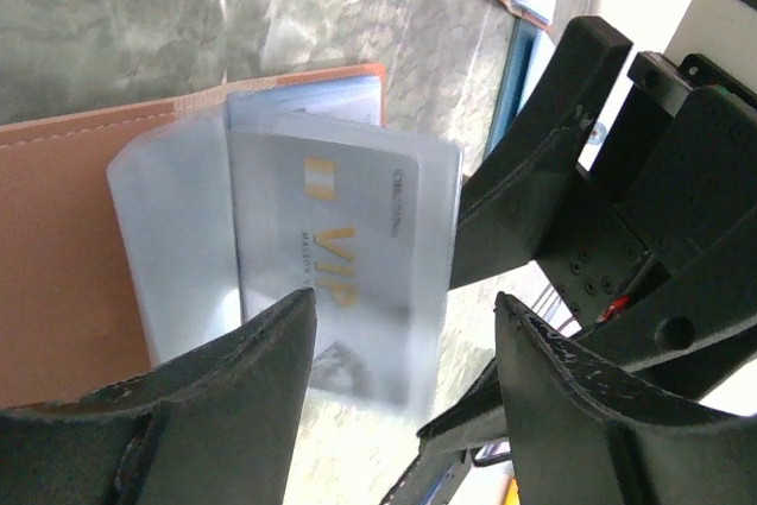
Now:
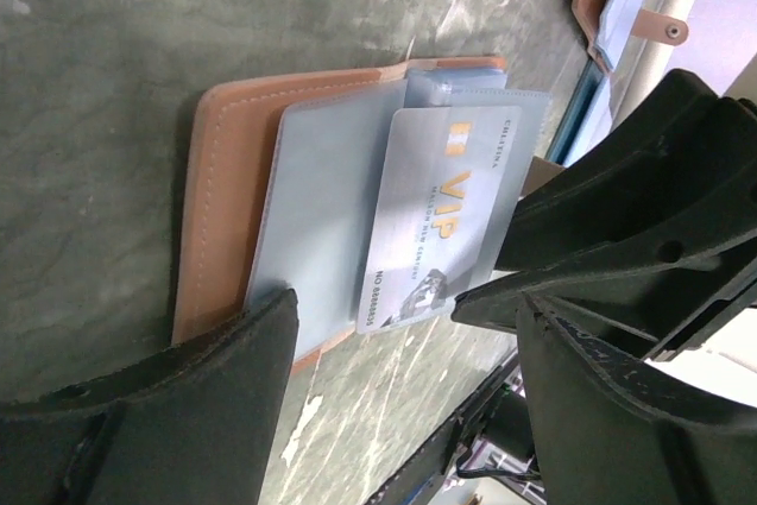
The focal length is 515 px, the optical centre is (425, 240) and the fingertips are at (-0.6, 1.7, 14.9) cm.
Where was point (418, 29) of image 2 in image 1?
[228, 62]
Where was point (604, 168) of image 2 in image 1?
[521, 158]
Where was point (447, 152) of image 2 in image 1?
[308, 192]
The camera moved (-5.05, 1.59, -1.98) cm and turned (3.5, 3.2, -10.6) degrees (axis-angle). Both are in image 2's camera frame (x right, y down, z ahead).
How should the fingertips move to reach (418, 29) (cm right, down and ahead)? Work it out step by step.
Same point in image 1: (228, 62)
Lens distortion: small
With the camera's turn undone = (228, 62) rotated by (-3.5, -3.2, 10.6) degrees = (233, 57)
Disparity in x = 233 - 418 = -185 px
Pixels from centre = 233 - 425 = -192 px
Depth = (focal length × move right - pixels from centre × move ahead) / disparity = (515 × (-5.05) - (-192) × (-1.98)) / (-185) = (-2600.75 - 380.16) / (-185) = -2980.91 / (-185) = 16.1 cm
Right of the camera = (x - centre x) × depth / focal length = (418 - 425) × 16.1 / 515 = -0.2 cm
Down from the camera = (y - centre y) × depth / focal length = (29 - 240) × 16.1 / 515 = -6.6 cm
From the fingertips = (right, down, depth) - fingertips = (-0.2, -6.6, 16.1) - (-0.6, 1.7, 14.9) = (0.4, -8.3, 1.2) cm
Between the fingers? no
